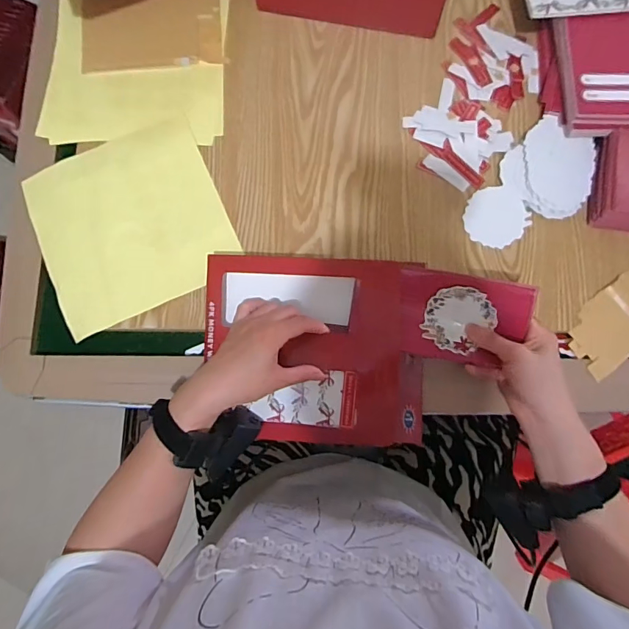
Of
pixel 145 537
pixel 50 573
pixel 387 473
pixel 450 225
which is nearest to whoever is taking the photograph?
pixel 50 573

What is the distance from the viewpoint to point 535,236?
0.477 m

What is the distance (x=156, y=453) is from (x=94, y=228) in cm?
26.3

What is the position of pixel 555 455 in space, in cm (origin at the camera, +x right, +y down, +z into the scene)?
(20.7, 12.1, 37.2)

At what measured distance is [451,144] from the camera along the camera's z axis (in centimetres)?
49.6

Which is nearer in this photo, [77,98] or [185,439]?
[185,439]

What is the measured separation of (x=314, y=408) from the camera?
17.12 inches

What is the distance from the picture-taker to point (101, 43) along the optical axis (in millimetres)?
528

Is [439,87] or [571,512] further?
[439,87]

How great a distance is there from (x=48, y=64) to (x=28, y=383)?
37.8cm

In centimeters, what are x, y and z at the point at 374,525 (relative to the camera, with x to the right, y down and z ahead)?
(5.4, 18.9, 38.7)

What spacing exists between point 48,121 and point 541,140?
562mm

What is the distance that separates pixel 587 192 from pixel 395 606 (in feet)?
1.474

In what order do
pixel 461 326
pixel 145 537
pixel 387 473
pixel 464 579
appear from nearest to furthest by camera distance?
pixel 464 579, pixel 145 537, pixel 461 326, pixel 387 473

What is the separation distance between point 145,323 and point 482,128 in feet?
1.421

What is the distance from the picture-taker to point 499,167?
0.488 meters

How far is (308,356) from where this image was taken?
17.46 inches

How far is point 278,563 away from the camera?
0.314 metres

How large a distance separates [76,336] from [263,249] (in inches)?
8.56

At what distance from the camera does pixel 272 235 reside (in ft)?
1.588

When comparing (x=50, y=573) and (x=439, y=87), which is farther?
(x=439, y=87)

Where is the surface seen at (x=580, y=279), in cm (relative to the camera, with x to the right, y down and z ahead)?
(28.6, -3.8, 46.7)

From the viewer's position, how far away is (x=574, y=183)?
47.7 cm
